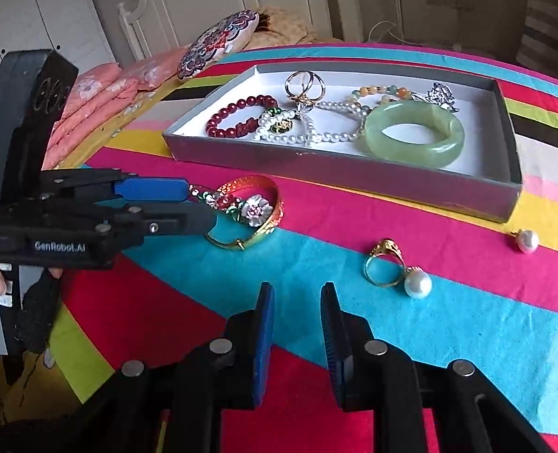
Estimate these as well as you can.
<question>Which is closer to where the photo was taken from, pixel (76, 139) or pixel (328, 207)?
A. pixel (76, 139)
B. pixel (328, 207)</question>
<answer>B. pixel (328, 207)</answer>
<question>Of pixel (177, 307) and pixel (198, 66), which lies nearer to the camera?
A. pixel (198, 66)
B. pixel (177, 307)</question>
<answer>B. pixel (177, 307)</answer>
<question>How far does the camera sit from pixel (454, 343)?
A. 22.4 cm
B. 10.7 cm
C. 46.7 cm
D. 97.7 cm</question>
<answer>B. 10.7 cm</answer>
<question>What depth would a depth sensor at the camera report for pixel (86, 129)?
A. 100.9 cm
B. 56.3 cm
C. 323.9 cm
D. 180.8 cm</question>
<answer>A. 100.9 cm</answer>
